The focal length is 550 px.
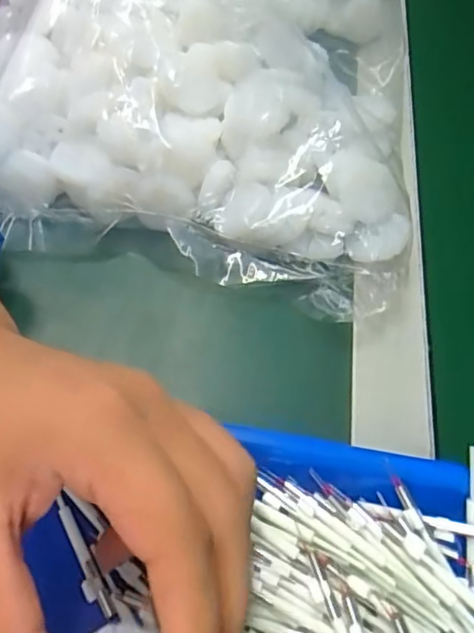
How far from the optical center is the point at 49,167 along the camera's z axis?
32.1 cm

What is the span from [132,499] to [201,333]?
168 millimetres

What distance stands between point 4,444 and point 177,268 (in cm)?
17.7

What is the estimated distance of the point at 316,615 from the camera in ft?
0.784

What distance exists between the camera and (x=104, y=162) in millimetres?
318

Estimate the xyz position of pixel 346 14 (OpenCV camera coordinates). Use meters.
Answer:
(0.086, -0.235, 0.410)

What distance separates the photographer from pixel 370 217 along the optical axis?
0.322m

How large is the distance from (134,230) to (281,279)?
0.312ft

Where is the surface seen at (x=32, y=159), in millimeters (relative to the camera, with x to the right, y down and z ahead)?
(-124, -95, 317)

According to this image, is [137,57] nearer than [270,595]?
No

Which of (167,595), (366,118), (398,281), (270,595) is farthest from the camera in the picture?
(366,118)

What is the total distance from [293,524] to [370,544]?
0.031 m

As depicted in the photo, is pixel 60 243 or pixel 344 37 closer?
pixel 60 243

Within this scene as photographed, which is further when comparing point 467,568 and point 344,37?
point 344,37

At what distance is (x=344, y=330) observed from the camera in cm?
30.7

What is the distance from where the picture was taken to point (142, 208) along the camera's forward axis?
31.9 centimetres

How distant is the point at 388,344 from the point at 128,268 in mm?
156

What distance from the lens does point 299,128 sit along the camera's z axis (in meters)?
0.341

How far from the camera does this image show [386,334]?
31.7 cm

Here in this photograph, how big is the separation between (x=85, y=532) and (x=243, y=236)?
0.168 m

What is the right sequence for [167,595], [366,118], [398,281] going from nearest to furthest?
[167,595]
[398,281]
[366,118]

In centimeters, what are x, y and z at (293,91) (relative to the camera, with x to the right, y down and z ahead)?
(4.0, -15.6, 37.0)

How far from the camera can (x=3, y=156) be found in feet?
1.037
